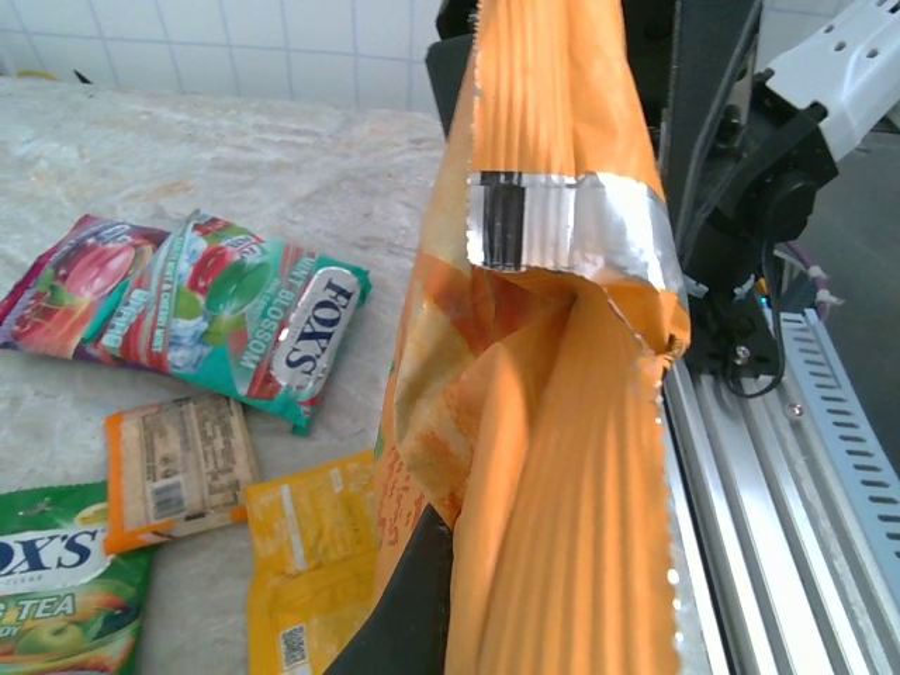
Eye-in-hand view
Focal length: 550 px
For a person standing where the camera is and facing the same way, which hand, right or left, is nearer to the green packet at (71, 596)?
Answer:
left
For someone standing opposite the camera and facing it, is the green packet at (71, 596) to their right or left of the yellow packet at (311, 516)?
Answer:
right
If someone blew on the yellow packet at (311, 516) from the side facing away from the middle of the photo, which way would it drift in the image, right or left?
Answer:
right
